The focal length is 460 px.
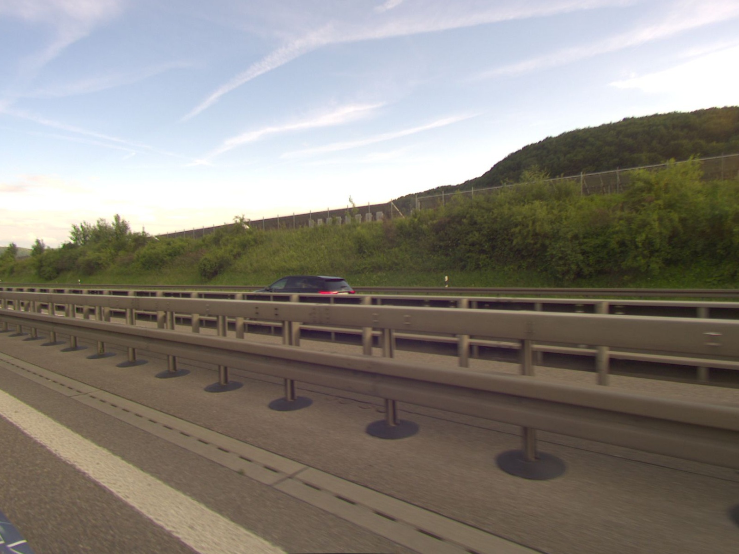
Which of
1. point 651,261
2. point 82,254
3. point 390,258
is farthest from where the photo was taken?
point 82,254

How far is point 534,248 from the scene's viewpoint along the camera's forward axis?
26.1m

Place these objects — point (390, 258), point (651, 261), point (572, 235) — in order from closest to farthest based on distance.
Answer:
point (651, 261) → point (572, 235) → point (390, 258)

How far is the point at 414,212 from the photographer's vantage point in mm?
33561

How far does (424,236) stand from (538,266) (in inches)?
324

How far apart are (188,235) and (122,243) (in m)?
14.5

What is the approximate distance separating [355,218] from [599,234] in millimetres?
24734

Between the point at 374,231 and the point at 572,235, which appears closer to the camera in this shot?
the point at 572,235

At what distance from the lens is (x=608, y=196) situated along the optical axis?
29.0 meters

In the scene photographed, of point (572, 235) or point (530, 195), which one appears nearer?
point (572, 235)

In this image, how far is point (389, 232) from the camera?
34927 mm

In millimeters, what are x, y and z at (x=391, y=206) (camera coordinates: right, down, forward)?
(1958, -6235, 42206)

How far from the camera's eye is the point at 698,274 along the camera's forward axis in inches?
855

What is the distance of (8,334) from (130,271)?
52511mm

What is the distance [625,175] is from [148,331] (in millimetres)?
30148

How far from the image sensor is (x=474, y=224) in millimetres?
29962

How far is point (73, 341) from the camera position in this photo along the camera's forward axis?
10320 mm

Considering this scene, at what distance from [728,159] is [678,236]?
27.4ft

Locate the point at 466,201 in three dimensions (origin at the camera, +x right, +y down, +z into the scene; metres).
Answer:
(6.67, -5.07, 32.33)

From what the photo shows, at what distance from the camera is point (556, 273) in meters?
25.2

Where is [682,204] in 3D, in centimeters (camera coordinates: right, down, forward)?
(1492, -335, 2287)

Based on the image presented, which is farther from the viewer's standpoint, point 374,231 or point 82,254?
point 82,254

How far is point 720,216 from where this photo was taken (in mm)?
21008
